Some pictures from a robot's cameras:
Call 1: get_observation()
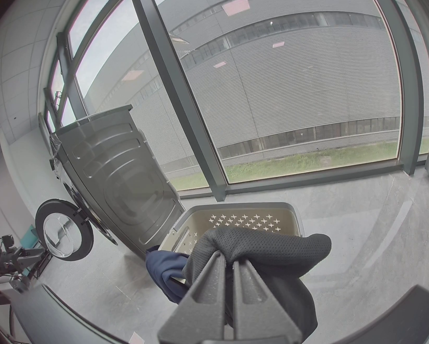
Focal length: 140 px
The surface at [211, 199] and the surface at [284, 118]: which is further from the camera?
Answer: The surface at [211, 199].
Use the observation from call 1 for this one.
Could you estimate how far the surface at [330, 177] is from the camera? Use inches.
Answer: Roughly 28.5 inches.
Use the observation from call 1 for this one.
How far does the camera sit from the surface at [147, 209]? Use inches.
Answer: Roughly 24.1 inches.
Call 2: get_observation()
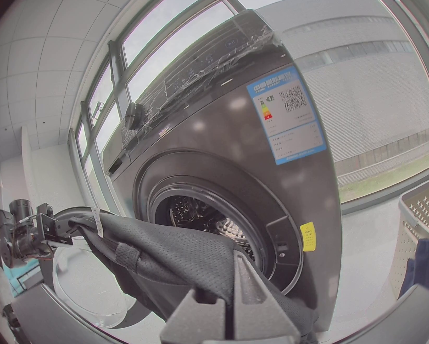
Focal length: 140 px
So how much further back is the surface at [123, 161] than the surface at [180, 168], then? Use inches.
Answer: Roughly 3.2 inches.
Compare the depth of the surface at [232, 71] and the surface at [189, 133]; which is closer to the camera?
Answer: The surface at [232, 71].
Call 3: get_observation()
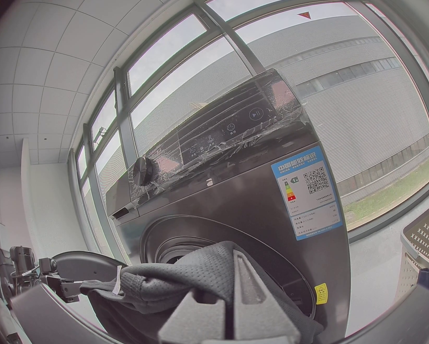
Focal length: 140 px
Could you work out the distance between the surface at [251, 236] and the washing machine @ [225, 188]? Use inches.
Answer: Roughly 3.2 inches.
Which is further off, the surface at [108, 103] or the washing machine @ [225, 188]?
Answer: The surface at [108, 103].
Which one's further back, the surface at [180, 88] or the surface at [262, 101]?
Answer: The surface at [180, 88].
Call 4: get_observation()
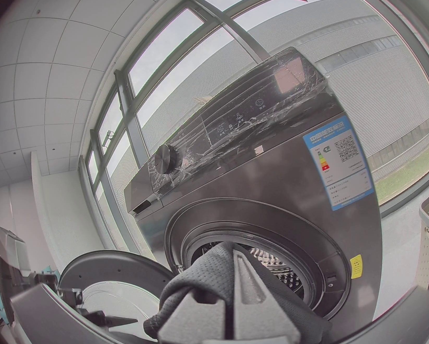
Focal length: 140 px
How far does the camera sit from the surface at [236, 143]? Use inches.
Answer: Roughly 7.6 inches.
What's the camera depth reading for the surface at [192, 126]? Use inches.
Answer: Roughly 9.2 inches.
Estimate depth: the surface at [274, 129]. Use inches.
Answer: Roughly 6.6 inches.
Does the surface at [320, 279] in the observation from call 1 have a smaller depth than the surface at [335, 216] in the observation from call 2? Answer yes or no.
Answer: No.
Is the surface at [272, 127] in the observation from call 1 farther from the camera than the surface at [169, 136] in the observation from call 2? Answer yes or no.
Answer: Yes.
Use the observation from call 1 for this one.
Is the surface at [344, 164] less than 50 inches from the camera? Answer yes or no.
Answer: Yes.
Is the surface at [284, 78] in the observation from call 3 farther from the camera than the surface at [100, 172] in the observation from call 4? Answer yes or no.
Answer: No.
